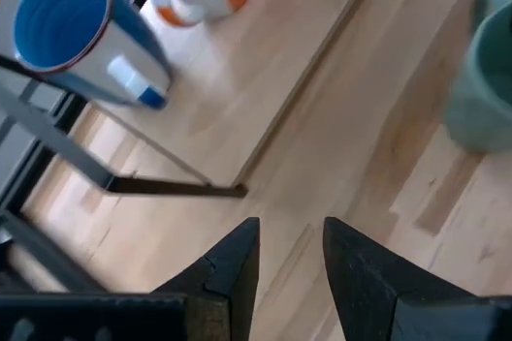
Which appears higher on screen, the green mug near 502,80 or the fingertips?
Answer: The green mug near 502,80
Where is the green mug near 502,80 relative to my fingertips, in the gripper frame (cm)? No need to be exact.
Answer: 19 cm right, 4 cm up, 18 cm forward
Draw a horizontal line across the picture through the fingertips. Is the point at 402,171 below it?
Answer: Nope
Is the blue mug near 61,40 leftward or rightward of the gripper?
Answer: Left
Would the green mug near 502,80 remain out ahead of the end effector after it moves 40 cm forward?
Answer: Nope
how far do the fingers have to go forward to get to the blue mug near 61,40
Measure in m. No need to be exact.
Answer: ~0.18 m
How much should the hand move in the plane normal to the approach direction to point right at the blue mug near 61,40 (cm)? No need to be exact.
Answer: 18 cm left, 7 cm up
